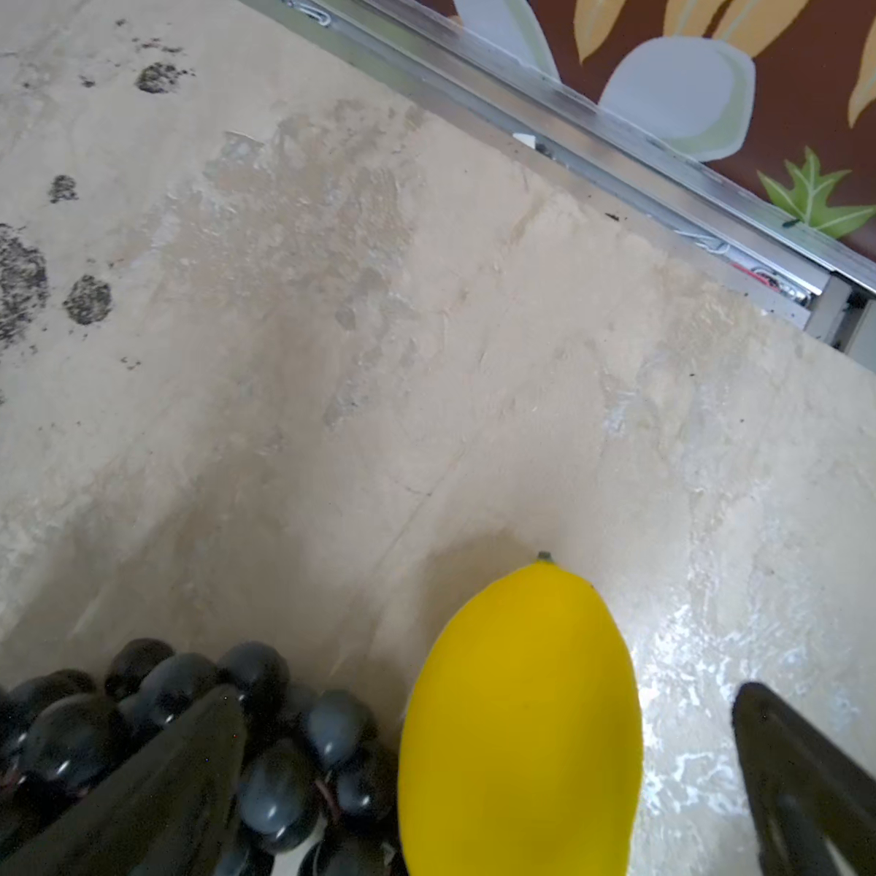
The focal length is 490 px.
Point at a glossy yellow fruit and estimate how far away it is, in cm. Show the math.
Position in the image: (521, 731)
Edges: (406, 718), (640, 718)
Size in pixels = 640 - 406 = 234 px
Real size ≈ 5.7 cm
Depth = focal length × real size / size in pixels = 490 × 5.7 / 234 = 11.9 cm
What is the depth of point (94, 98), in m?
0.208
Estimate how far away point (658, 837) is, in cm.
16.0
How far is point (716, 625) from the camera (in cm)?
17.2
